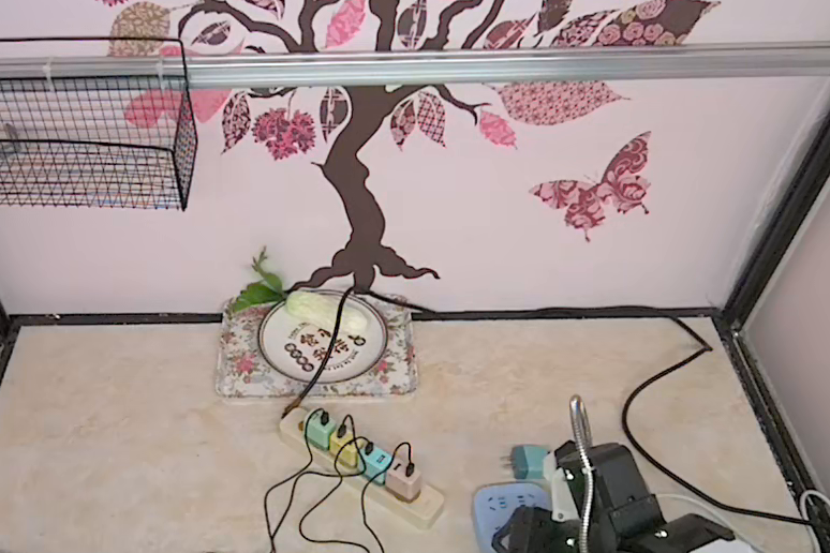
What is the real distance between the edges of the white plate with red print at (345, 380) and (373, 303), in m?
0.138
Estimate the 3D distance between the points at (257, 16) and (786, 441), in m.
0.943
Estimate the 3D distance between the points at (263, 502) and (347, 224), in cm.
43.3
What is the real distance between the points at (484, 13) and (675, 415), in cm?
60.7
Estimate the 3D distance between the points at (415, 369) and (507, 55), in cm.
44.0
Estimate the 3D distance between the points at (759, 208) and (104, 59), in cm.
94.7
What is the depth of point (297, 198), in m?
1.124
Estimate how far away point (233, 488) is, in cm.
103.7
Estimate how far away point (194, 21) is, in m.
0.916
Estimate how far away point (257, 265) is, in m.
1.200
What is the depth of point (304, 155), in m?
1.067
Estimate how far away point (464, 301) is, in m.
1.267
